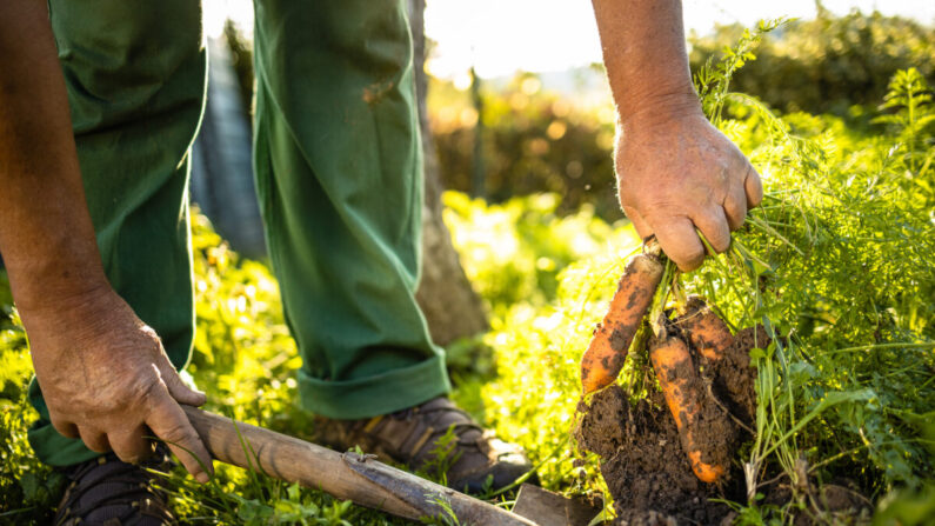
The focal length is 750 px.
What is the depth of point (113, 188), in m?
0.77
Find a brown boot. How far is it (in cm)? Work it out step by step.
Position in the image: (433, 444)
Endpoints: (318, 420), (532, 467)
Span in the image = sqrt((532 - 318)^2 + (467 - 420)^2) = 219 px
Actual span: about 24.7 cm
Depth = focal length * actual span / span in the image = 750 * 24.7 / 219 = 84.6 cm
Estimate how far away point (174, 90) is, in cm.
78.3
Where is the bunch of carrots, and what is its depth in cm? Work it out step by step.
Position in the image: (661, 352)
Endpoints: (626, 267), (718, 481)
Span in the image = sqrt((718 - 626)^2 + (481 - 267)^2) = 233 px
Actual span: about 19.7 cm
Depth = focal length * actual span / span in the image = 750 * 19.7 / 233 = 63.4 cm
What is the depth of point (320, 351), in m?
0.88
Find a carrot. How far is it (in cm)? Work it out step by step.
Position in the image: (685, 403)
Endpoints: (665, 339), (709, 483)
Span in the image = sqrt((709 - 665)^2 + (483 - 339)^2) = 151 px
Actual span: about 12.4 cm
Depth = focal length * actual span / span in the image = 750 * 12.4 / 151 = 61.6 cm
